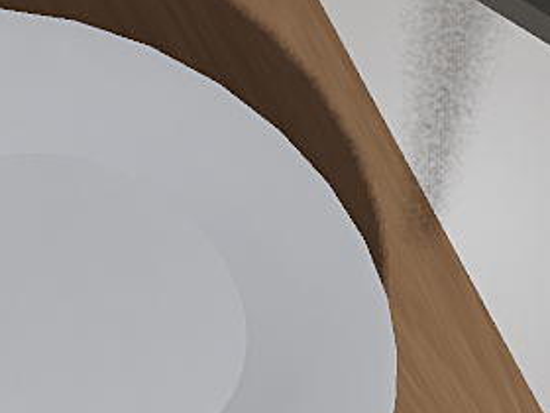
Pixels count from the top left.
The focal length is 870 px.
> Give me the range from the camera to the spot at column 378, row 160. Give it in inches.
~7.1 inches
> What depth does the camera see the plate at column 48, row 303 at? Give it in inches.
~7.8 inches
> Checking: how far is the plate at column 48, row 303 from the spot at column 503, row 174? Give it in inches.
~4.1 inches
